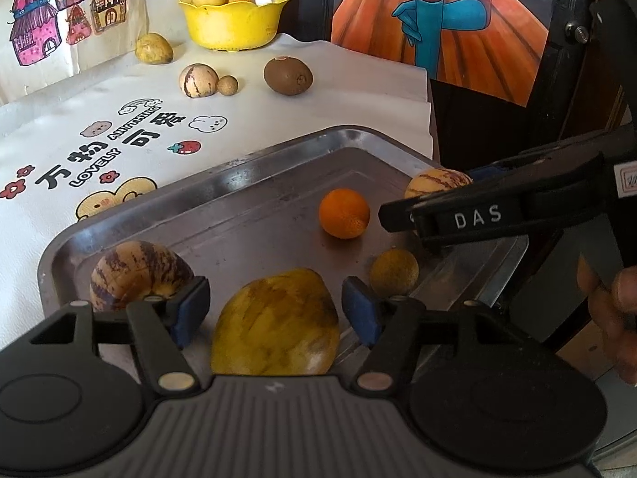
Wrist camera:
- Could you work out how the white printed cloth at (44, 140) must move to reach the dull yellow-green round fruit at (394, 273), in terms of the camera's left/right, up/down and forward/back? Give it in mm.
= right 335; down 110; back 151
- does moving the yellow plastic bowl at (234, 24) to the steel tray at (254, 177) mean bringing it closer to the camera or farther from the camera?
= closer
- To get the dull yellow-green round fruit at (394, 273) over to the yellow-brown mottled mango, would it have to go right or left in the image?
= left
